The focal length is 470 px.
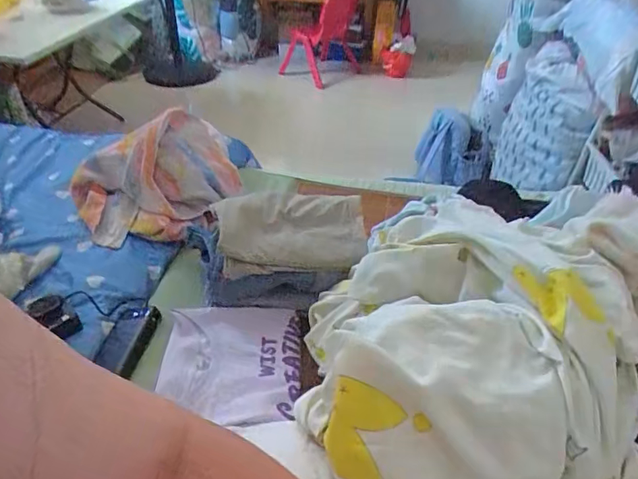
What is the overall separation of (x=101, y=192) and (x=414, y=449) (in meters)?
0.909

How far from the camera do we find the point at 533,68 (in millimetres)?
1617

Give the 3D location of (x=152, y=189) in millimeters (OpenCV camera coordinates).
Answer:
(-351, -106, 1001)

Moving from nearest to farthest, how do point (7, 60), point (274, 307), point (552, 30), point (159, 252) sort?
point (274, 307) → point (159, 252) → point (552, 30) → point (7, 60)

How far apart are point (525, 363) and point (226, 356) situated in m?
0.454

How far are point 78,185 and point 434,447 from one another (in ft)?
3.311

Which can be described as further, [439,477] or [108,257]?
[108,257]

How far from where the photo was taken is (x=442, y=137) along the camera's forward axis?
1.973 meters

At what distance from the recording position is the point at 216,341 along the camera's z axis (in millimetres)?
763

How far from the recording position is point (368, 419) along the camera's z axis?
0.417 m

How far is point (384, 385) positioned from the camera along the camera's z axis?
43.4 centimetres

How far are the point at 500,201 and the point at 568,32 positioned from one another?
1.056 meters

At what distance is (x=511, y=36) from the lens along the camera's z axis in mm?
2245

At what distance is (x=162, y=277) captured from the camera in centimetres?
89.1

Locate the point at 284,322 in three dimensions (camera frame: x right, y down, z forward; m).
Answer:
(-0.056, 0.138, 0.783)

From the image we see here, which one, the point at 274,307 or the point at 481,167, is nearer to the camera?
the point at 274,307

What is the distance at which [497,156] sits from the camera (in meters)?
1.813

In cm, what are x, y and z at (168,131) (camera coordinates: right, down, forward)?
(-32.1, -23.2, 101.5)

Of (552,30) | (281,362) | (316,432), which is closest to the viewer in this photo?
(316,432)

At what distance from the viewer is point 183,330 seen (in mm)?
777

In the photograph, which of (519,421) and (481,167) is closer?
(519,421)

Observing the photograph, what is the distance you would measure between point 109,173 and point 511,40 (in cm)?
203.4

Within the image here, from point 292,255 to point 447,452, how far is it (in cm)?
46.1
